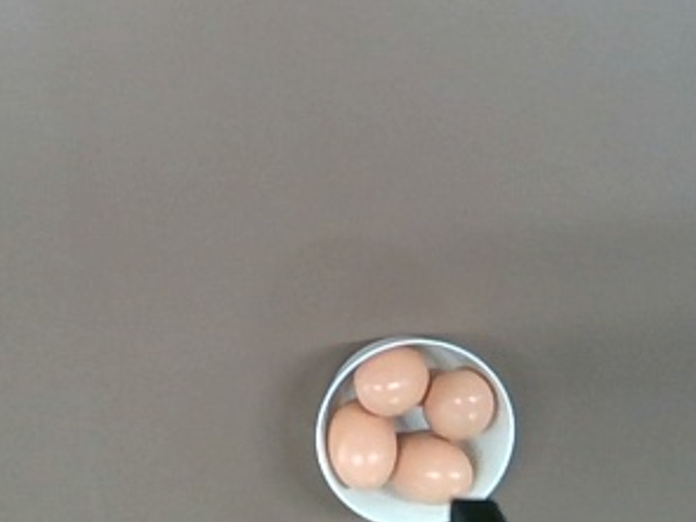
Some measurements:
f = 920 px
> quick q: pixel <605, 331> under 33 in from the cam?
Yes.
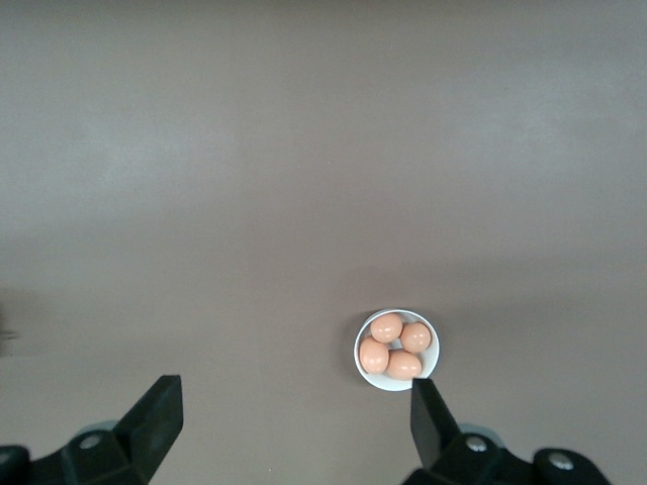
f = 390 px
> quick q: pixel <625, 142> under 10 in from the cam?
No.
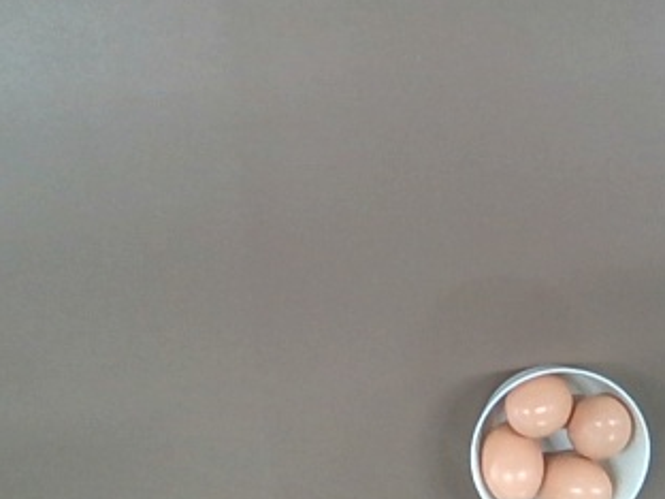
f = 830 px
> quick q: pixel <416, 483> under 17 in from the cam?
No.
